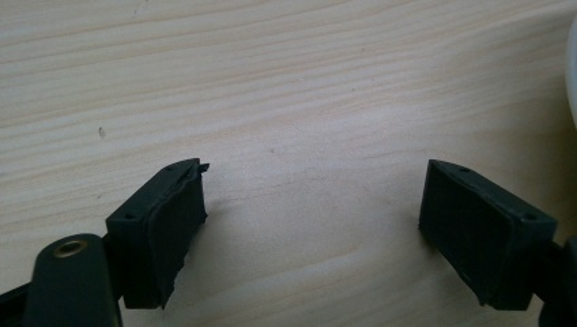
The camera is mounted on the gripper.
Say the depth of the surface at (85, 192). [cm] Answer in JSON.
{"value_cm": 10.8}
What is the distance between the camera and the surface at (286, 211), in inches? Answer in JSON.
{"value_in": 4.1}
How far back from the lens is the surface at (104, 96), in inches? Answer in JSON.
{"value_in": 5.1}
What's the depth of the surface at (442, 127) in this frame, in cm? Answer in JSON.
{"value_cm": 12.3}
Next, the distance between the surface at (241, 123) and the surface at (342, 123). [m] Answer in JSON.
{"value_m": 0.042}
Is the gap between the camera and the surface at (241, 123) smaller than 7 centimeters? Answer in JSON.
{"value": false}
